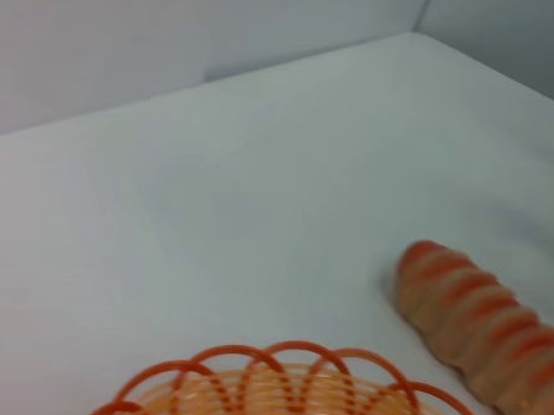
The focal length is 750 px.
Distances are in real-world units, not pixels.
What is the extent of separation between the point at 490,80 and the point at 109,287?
55.3 cm

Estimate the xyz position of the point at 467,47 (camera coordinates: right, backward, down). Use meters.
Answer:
(0.215, -0.856, -0.181)

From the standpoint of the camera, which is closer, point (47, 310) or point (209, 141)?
point (47, 310)

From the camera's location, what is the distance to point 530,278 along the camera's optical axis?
488 mm

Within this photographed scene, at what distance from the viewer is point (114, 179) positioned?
0.44 meters

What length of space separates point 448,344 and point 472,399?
30 mm

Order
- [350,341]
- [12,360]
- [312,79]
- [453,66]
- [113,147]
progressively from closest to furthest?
[12,360], [350,341], [113,147], [312,79], [453,66]

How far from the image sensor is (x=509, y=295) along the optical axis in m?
0.39

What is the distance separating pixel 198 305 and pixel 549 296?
23.6cm

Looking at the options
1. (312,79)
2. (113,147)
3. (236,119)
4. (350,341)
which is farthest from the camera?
(312,79)

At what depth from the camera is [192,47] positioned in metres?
0.54

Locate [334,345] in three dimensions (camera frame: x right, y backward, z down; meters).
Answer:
(0.029, -0.377, 0.070)

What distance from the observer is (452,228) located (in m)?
0.51

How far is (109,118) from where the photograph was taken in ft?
1.64

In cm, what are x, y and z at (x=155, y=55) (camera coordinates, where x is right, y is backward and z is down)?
(-8.3, -51.6, -10.3)

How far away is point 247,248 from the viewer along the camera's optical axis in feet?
1.39

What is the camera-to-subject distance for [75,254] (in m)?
0.38

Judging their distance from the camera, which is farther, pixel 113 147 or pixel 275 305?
pixel 113 147

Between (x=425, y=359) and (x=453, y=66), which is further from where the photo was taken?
(x=453, y=66)

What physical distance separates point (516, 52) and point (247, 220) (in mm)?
513

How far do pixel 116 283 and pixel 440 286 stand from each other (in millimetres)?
166

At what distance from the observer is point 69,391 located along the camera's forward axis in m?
0.31

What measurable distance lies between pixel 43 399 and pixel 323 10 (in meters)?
0.46
